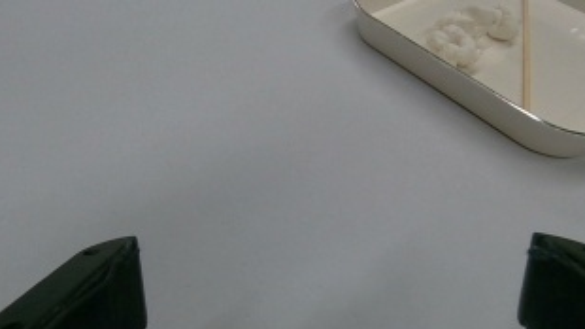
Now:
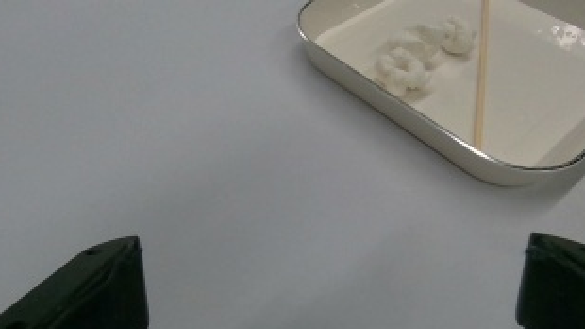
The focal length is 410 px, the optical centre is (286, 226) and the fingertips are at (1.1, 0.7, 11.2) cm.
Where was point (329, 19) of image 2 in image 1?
[381, 0]
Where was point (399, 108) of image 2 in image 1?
[454, 76]
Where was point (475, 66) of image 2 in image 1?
[519, 51]
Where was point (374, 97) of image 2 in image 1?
[428, 68]
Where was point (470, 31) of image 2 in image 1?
[516, 17]
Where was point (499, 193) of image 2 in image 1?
[547, 164]
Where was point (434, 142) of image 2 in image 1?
[486, 111]
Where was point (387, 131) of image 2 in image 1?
[439, 101]
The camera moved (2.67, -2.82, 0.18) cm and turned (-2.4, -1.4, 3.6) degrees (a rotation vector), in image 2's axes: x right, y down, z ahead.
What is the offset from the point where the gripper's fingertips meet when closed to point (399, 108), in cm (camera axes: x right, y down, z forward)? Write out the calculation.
Match in image 1: (454, 76)
Lens distortion: small
Without the rotation = (454, 76) rotated by (2.4, 1.4, -3.6) degrees = (458, 44)
Parallax in y = 44 - 108 = -64 px
Pixels from centre = 44 - 226 = -182 px
Depth = (focal length · move down - pixels from centre · move ahead) / parallax = (410 · (-2.82) - (-182) · 0.18) / (-64) = (-1156.2 - (-32.76)) / (-64) = -1123.44 / (-64) = 17.6 cm
Right of the camera = (x - centre x) · depth / focal length = (399 - 286) · 17.6 / 410 = 4.9 cm
Down from the camera = (y - centre y) · depth / focal length = (108 - 226) · 17.6 / 410 = -5.1 cm
Offset = (right, down, depth) - fingertips = (4.9, -5.1, 17.6) - (1.1, 0.7, 11.2) = (3.8, -5.8, 6.4) cm
Between the fingers? no
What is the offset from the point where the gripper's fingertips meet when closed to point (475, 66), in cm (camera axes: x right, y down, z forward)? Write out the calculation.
Match in image 1: (519, 51)
Lens distortion: small
Without the rotation = (519, 51) rotated by (2.4, 1.4, -3.6) degrees = (525, 12)
Parallax in y = 12 - 66 = -54 px
Pixels from centre = 12 - 226 = -214 px
Depth = (focal length · move down - pixels from centre · move ahead) / parallax = (410 · (-2.82) - (-214) · 0.18) / (-54) = (-1156.2 - (-38.52)) / (-54) = -1117.68 / (-54) = 20.7 cm
Right of the camera = (x - centre x) · depth / focal length = (475 - 286) · 20.7 / 410 = 9.5 cm
Down from the camera = (y - centre y) · depth / focal length = (66 - 226) · 20.7 / 410 = -8.1 cm
Offset = (right, down, depth) - fingertips = (9.5, -8.1, 20.7) - (1.1, 0.7, 11.2) = (8.4, -8.8, 9.5) cm
Between the fingers? no
